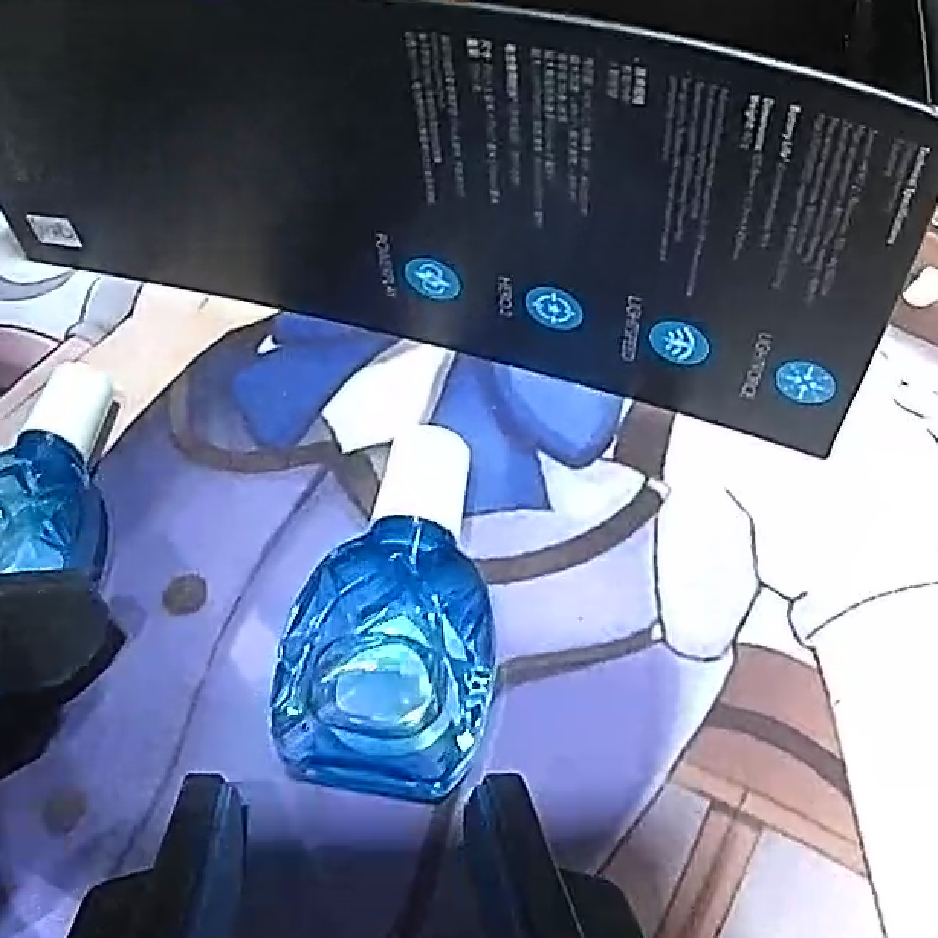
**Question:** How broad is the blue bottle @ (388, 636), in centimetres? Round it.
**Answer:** 3 centimetres

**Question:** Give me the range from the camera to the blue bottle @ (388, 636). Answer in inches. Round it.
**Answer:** 5 inches

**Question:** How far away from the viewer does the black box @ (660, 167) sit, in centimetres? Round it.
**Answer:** 11 centimetres

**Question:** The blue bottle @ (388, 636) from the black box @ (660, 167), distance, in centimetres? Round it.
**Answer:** 7 centimetres

